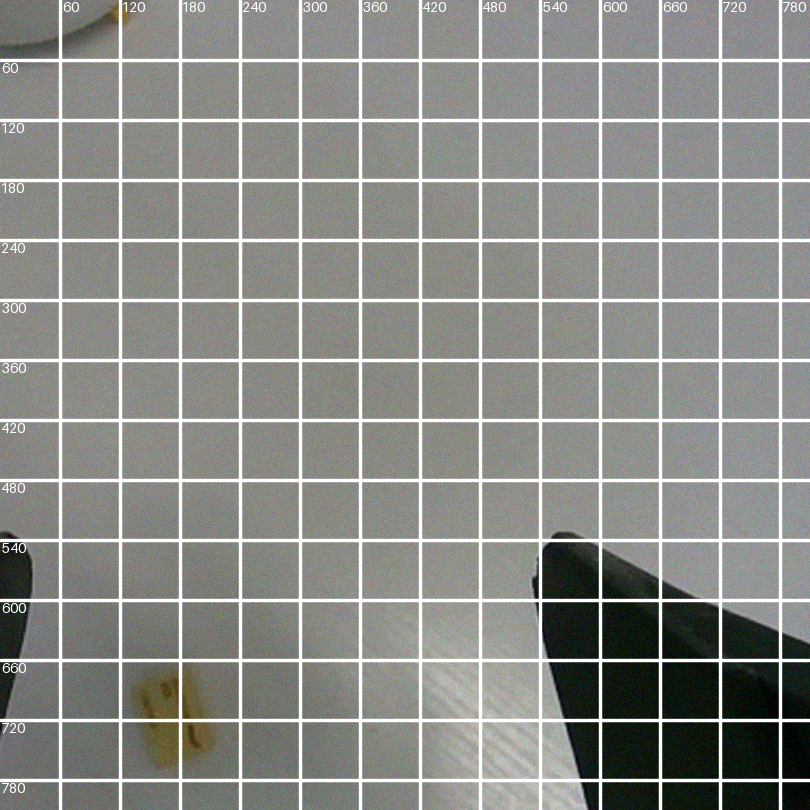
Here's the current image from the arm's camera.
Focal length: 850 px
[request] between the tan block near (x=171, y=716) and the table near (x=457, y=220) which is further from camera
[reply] the table
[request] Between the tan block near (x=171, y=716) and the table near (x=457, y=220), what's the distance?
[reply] 9.7 inches
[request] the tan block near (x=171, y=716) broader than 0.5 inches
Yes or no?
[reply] yes
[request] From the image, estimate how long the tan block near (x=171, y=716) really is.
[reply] 1.3 inches
